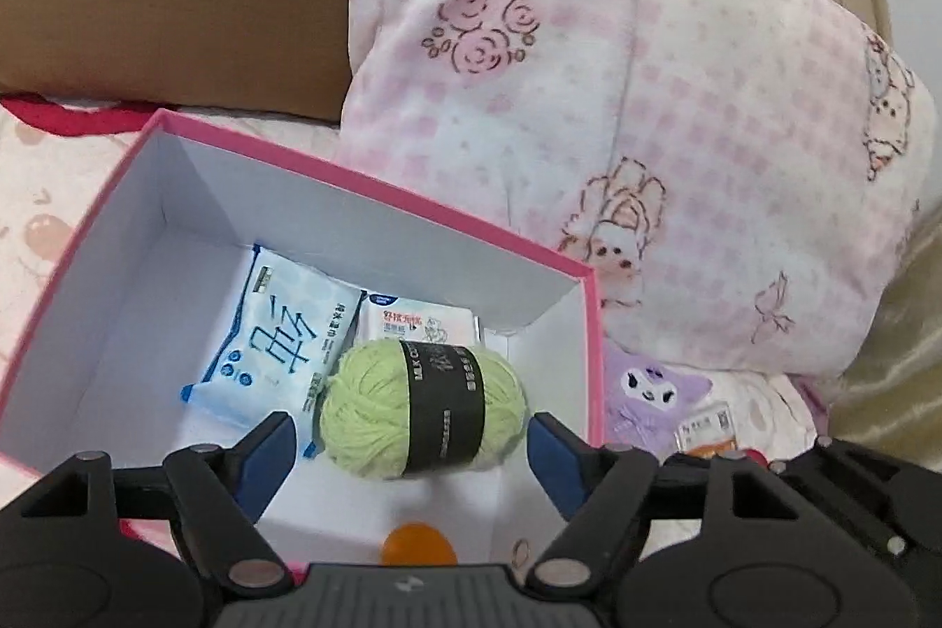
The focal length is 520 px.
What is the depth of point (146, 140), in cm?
25.2
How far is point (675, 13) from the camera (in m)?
0.290
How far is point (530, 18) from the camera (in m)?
0.286
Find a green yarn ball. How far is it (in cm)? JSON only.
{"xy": [425, 408], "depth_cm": 27.5}
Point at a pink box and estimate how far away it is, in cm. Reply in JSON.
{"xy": [72, 282], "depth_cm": 21.4}
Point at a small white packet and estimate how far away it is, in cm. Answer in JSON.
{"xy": [418, 324], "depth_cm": 35.4}
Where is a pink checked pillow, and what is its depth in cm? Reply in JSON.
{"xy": [645, 135], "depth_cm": 34.0}
